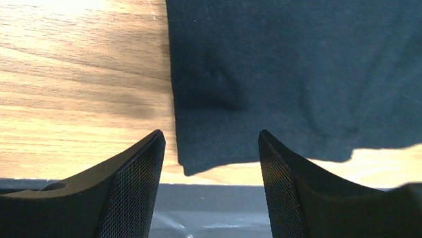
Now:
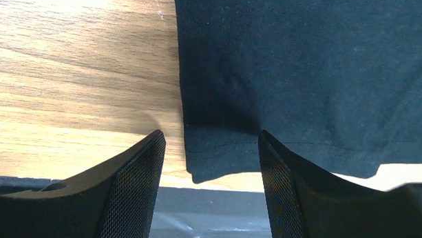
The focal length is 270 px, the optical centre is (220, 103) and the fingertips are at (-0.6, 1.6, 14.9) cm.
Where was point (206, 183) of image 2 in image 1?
[197, 177]
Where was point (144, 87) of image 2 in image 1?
[139, 82]
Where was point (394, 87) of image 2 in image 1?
[359, 76]
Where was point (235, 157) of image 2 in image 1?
[223, 148]
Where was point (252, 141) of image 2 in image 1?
[238, 132]
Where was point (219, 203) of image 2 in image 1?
[210, 199]
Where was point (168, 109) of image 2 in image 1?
[160, 103]
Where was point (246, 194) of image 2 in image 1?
[235, 188]
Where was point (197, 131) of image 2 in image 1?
[187, 123]
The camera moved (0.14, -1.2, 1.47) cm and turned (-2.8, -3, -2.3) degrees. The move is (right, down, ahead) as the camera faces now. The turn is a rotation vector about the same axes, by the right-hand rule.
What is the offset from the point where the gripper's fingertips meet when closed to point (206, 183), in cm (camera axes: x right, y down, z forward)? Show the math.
In image 1: (197, 177)
Lens distortion: small
Without the rotation = (197, 177) rotated by (2.8, 3, 2.3) degrees = (209, 162)
Disparity in y = 162 - 183 = -21 px
Pixels from centre = 162 - 103 = 59 px
Depth = (focal length * move down - pixels from centre * move ahead) / disparity = (270 * (-1.2) - 59 * 1.47) / (-21) = (-324 - 86.73) / (-21) = -410.73 / (-21) = 19.6 cm
Right of the camera = (x - centre x) * depth / focal length = (206 - 220) * 19.6 / 270 = -1.0 cm
Down from the camera = (y - centre y) * depth / focal length = (183 - 103) * 19.6 / 270 = 5.8 cm
Offset = (right, down, depth) - fingertips = (-1.0, 5.8, 19.6) - (-0.6, 1.6, 14.9) = (-0.4, 4.2, 4.7) cm
Between the fingers? no
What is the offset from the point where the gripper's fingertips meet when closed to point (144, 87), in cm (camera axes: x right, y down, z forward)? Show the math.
In image 1: (139, 82)
Lens distortion: small
Without the rotation = (139, 82) rotated by (2.8, 3, 2.3) degrees = (155, 66)
Disparity in y = 66 - 87 = -21 px
Pixels from centre = 66 - 103 = -37 px
Depth = (focal length * move down - pixels from centre * move ahead) / disparity = (270 * (-1.2) - (-37) * 1.47) / (-21) = (-324 - (-54.39)) / (-21) = -269.61 / (-21) = 12.8 cm
Right of the camera = (x - centre x) * depth / focal length = (144 - 220) * 12.8 / 270 = -3.6 cm
Down from the camera = (y - centre y) * depth / focal length = (87 - 103) * 12.8 / 270 = -0.8 cm
Offset = (right, down, depth) - fingertips = (-3.6, -0.8, 12.8) - (-0.6, 1.6, 14.9) = (-3.0, -2.4, -2.1) cm
Between the fingers? no
